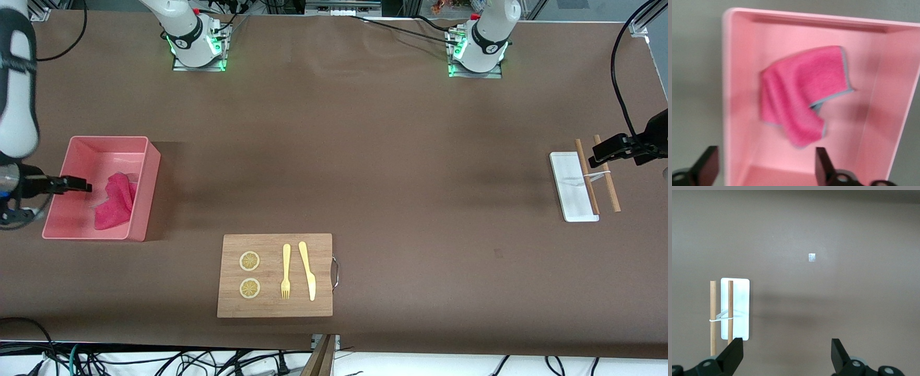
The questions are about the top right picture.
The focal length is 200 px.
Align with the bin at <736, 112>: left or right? Left
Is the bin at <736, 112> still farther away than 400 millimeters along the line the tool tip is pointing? No
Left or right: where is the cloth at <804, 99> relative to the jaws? Right
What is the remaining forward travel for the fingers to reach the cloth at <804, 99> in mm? About 181 millimeters
